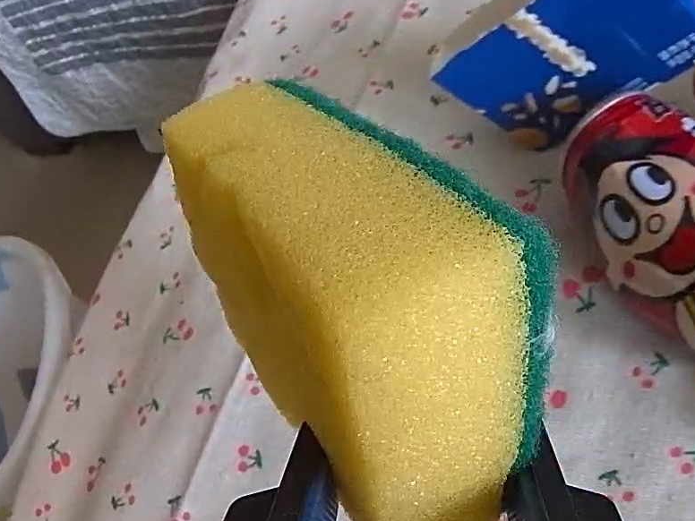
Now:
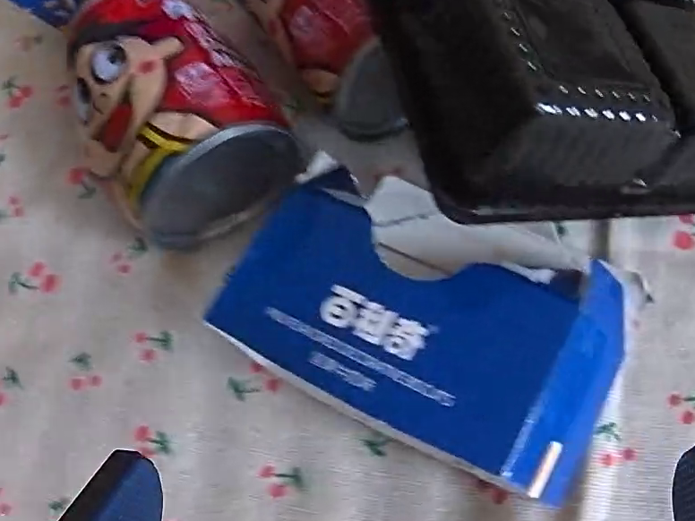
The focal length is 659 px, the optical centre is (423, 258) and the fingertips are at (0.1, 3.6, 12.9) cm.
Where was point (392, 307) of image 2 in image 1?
out of view
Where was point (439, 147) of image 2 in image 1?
out of view
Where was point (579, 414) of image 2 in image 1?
out of view
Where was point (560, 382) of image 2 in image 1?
out of view
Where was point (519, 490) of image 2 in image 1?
out of view
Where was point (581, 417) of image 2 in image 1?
out of view
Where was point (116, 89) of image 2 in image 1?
[672, 211]
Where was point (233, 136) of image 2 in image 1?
out of view
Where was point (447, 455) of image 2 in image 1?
out of view
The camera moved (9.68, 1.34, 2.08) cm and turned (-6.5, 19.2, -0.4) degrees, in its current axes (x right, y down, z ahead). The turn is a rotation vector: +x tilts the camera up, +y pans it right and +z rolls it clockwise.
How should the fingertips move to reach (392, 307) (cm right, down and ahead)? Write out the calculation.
Match in image 1: out of view, so can't triangulate
Depth by eye ≈ 16.5 cm
Right of the camera = (x − centre x) × depth ÷ focal length = (392 − 423) × 16.5 ÷ 659 = -0.8 cm
Down from the camera = (y − centre y) × depth ÷ focal length = (307 − 258) × 16.5 ÷ 659 = 1.2 cm
Offset = (right, down, depth) − fingertips = (-0.8, 1.2, 16.5) − (0.1, 3.6, 12.9) = (-0.9, -2.4, 3.6) cm
If I closed now, would that point be between the fingertips? no
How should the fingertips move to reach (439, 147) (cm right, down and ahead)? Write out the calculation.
Match in image 1: out of view, so can't triangulate
Depth by eye ≈ 14.9 cm
Right of the camera = (x − centre x) × depth ÷ focal length = (439 − 423) × 14.9 ÷ 659 = 0.4 cm
Down from the camera = (y − centre y) × depth ÷ focal length = (147 − 258) × 14.9 ÷ 659 = -2.5 cm
Offset = (right, down, depth) − fingertips = (0.4, -2.5, 14.9) − (0.1, 3.6, 12.9) = (0.3, -6.1, 2.0) cm
If I closed now, would that point be between the fingertips? no
